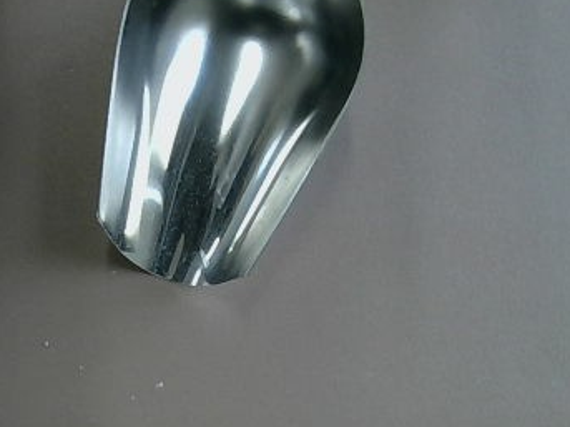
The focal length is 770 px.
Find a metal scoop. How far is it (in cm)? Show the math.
Pixel: (240, 49)
Edges: (113, 80), (334, 122)
Span in the image = sqrt((334 - 113)^2 + (122 - 80)^2) = 225 px
Physical span ≈ 9.1 cm
Distance from the camera = focal length * physical span / span in the image = 770 * 9.1 / 225 = 31.1 cm
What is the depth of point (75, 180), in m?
0.343
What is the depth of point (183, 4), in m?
0.307
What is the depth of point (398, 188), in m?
0.339
